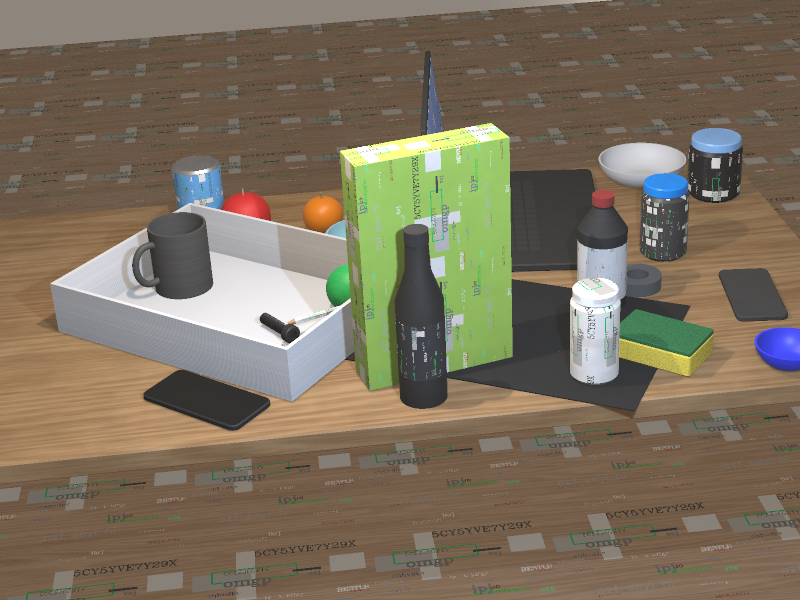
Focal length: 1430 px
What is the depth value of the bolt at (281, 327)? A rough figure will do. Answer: About 1.9 meters
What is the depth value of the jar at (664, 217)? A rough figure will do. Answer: About 2.1 meters
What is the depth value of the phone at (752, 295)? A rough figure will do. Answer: About 2.0 meters
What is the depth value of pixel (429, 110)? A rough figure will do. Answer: About 2.1 meters
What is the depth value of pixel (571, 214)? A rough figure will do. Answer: About 2.2 meters
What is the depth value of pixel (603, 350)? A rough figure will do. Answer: About 1.8 meters
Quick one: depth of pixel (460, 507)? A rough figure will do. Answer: About 3.1 meters
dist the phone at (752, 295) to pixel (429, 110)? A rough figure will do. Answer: About 0.5 meters
